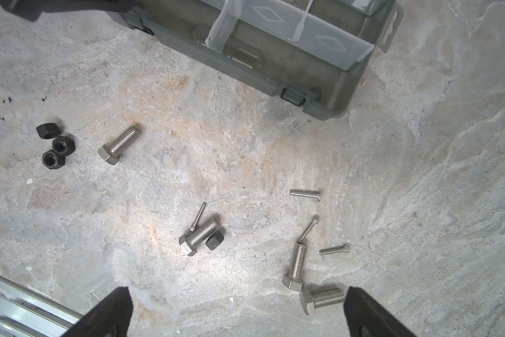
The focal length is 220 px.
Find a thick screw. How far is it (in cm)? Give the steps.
Pixel: (109, 152)
Endpoints: (104, 159), (135, 128)
Size in pixels = √((135 − 104)² + (159 − 128)²) = 44 px
Physical size ≈ 5.0 cm
Depth = focal length × physical size / size in pixels = 220 × 5.0 / 44 = 25.0 cm
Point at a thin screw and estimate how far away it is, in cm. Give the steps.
Pixel: (298, 193)
Endpoints: (290, 190), (320, 196)
Size in pixels = √((320 − 290)² + (196 − 190)²) = 31 px
Physical size ≈ 3.6 cm
Depth = focal length × physical size / size in pixels = 220 × 3.6 / 31 = 25.5 cm
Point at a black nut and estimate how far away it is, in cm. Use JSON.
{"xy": [63, 145], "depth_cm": 28.6}
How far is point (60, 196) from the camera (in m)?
0.293
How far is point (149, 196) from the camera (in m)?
0.286
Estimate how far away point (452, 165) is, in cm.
26.3
